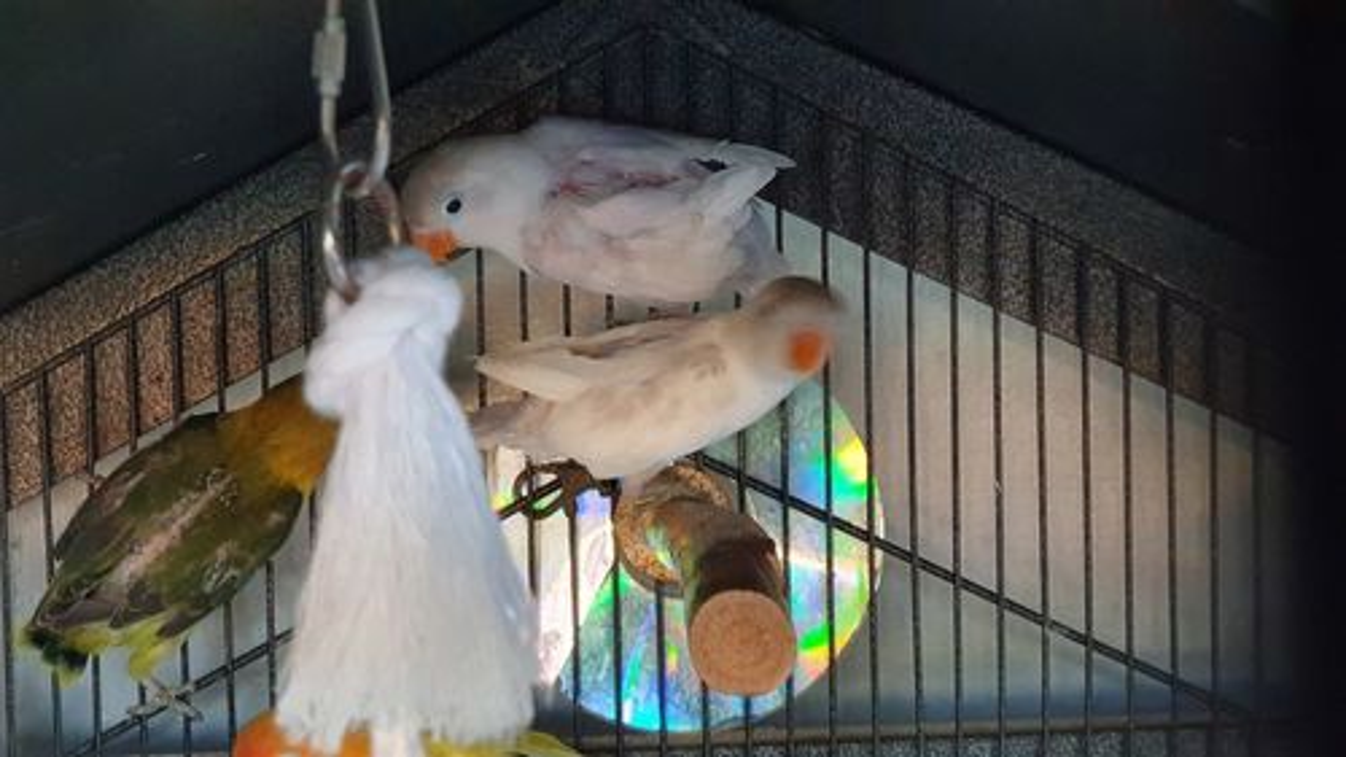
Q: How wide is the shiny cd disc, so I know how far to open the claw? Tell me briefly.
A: 125 mm, roughly.
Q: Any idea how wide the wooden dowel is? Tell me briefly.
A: Maybe 33 mm.
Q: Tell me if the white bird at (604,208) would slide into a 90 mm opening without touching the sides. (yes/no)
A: yes
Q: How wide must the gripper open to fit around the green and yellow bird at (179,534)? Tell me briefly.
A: Probably around 49 mm.
